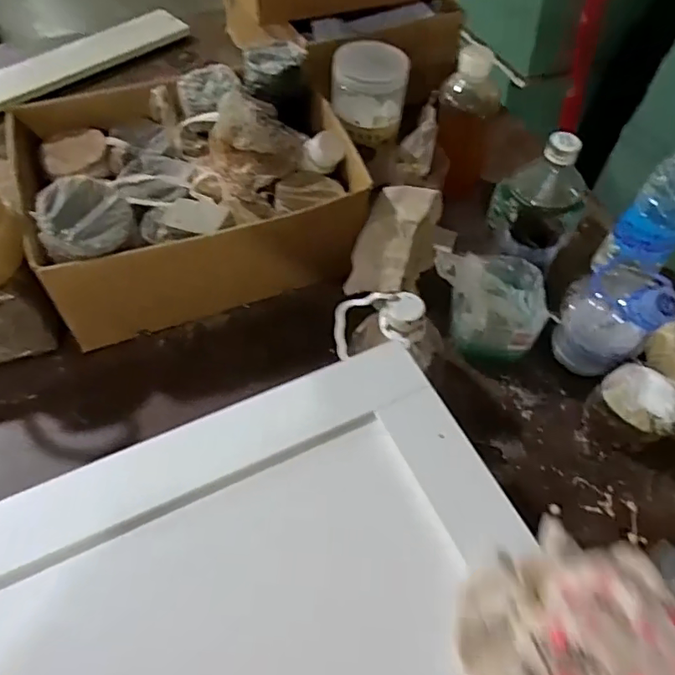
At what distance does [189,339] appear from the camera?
55.1 cm

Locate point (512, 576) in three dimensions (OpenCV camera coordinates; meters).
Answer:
(0.096, 0.131, 0.300)

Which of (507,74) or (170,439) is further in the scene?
(507,74)

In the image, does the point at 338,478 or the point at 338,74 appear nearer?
the point at 338,478

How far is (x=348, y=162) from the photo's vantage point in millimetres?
548

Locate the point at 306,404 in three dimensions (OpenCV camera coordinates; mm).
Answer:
(-21, 45, 371)

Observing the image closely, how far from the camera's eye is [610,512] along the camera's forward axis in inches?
18.70

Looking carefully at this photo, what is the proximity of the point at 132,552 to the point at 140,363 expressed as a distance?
0.246 metres

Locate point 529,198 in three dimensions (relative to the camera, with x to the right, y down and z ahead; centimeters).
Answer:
(20.7, -15.0, 58.8)

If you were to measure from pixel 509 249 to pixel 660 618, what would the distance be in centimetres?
37.6

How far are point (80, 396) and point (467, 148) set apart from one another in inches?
19.89

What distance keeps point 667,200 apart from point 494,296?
7.40 inches

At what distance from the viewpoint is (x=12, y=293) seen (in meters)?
0.461

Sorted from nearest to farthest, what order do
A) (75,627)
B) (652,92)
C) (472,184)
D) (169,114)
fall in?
(75,627) → (169,114) → (472,184) → (652,92)

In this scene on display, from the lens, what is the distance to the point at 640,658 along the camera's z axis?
243 mm

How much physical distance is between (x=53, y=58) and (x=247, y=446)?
27.03 inches

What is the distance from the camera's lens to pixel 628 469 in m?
0.494

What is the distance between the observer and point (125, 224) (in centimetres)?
45.7

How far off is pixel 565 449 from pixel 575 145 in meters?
0.297

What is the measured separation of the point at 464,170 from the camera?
663mm

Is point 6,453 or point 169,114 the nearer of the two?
point 6,453

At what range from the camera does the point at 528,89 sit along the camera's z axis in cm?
120.7

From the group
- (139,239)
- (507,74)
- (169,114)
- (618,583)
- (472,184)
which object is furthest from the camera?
(507,74)
